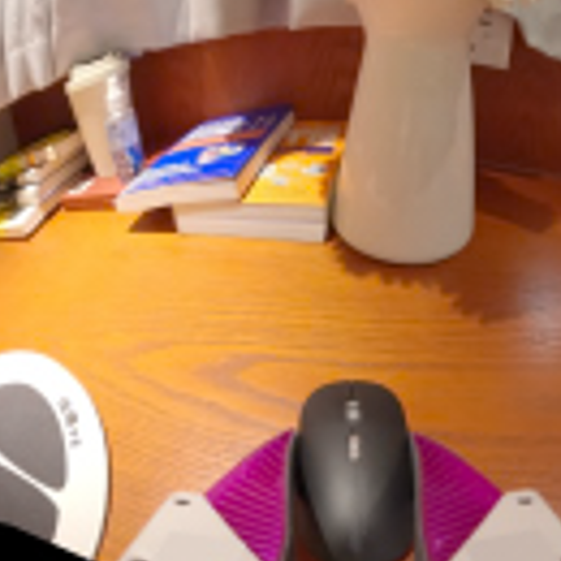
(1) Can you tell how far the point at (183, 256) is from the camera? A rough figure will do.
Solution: 345mm.
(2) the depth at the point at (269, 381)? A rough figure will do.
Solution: 233mm.
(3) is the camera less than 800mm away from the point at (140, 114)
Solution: Yep.
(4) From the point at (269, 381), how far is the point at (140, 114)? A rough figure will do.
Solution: 484mm.
